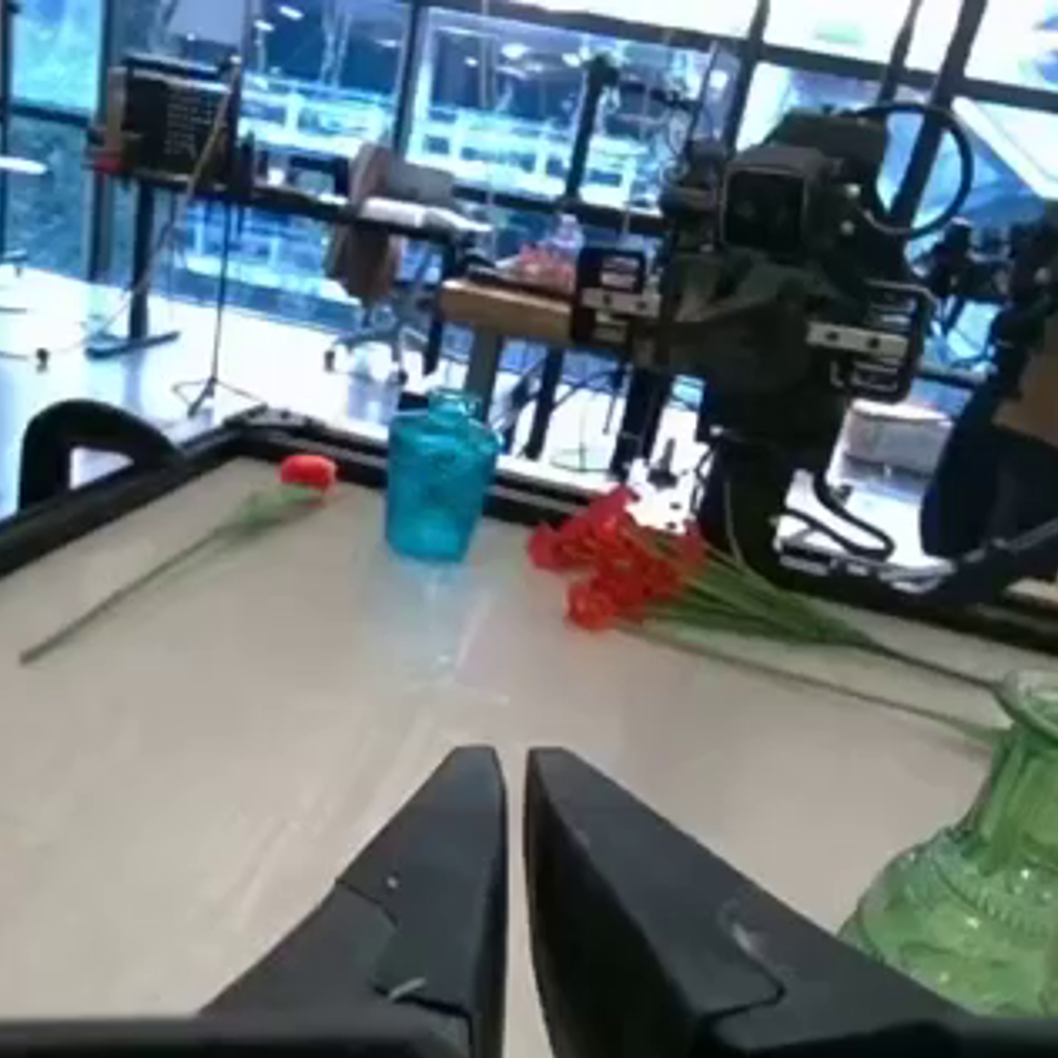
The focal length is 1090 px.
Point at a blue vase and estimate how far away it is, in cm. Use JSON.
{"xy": [443, 446], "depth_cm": 64.5}
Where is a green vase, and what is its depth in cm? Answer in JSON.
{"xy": [992, 915], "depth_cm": 26.6}
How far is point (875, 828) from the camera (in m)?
0.461
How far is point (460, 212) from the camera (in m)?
4.576
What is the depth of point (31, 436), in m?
0.705
